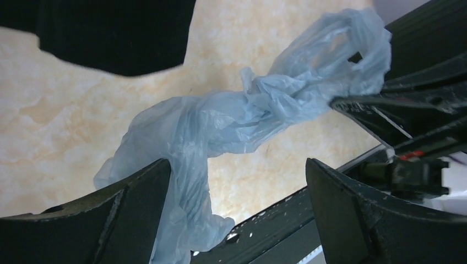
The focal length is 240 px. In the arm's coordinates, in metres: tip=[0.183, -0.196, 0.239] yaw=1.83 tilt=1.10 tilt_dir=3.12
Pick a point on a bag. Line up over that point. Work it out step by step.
Bag: pixel (191, 128)
Where the gripper would land: (164, 167)
Error right in the image ≈ -0.020 m (measured parallel to the ground, though from here the point appears right of the landing spot)
Error up in the image ≈ 0.025 m
Image right, in the arm's axes = (cos(yaw), sin(yaw)) = (cos(1.83), sin(1.83)) = (-0.256, 0.967)
Image up, in the arm's axes = (-sin(yaw), cos(yaw)) = (-0.967, -0.256)
Move = error right · image right + error up · image up = -0.020 · (-0.256, 0.967) + 0.025 · (-0.967, -0.256) = (-0.019, -0.026) m
New position = tip + move = (0.183, -0.196) + (-0.019, -0.026) = (0.164, -0.222) m
Distance to move = √((-0.019)² + (-0.026)²) = 0.032 m
Lined up before the move (within 0.02 m)? 0.032 ≥ 0.02, so no
